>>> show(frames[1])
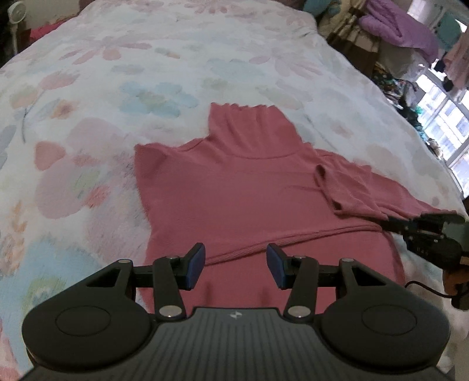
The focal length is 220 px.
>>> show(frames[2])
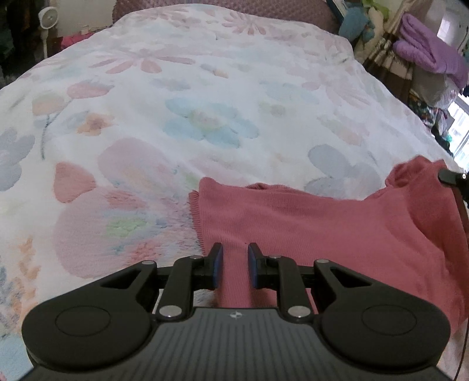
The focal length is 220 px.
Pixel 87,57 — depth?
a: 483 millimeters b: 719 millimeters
a
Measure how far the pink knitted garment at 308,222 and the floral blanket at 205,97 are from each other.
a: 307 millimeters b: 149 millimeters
a
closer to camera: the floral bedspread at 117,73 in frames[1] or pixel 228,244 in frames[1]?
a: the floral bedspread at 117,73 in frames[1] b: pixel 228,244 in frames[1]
b
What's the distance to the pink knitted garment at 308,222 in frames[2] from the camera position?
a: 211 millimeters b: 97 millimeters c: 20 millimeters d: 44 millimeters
a
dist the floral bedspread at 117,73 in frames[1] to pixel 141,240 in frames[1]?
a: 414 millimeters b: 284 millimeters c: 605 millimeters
a
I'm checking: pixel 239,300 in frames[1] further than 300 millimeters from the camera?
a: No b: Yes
a
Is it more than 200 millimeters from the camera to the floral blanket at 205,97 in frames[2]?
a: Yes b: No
a
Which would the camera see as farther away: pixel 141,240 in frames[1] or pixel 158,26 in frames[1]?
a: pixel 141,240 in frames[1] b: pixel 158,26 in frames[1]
b
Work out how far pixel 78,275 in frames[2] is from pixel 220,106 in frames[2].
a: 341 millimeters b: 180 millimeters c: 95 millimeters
a
